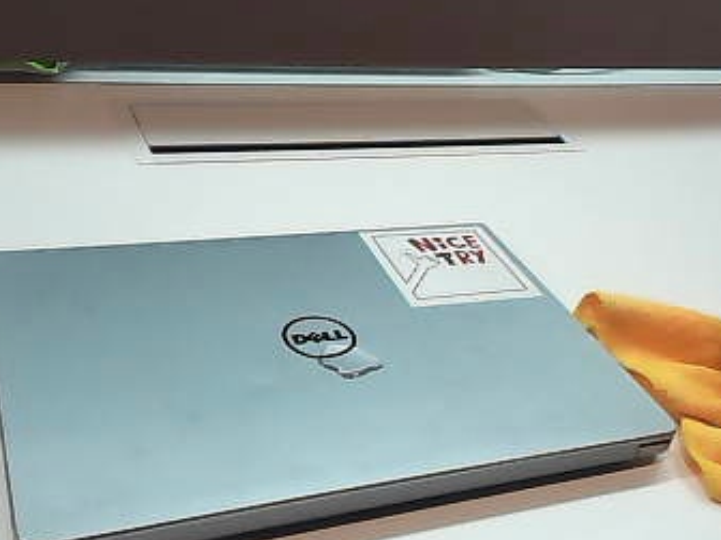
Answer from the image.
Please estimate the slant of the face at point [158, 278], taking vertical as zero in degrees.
approximately 90°

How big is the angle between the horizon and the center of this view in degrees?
approximately 31°

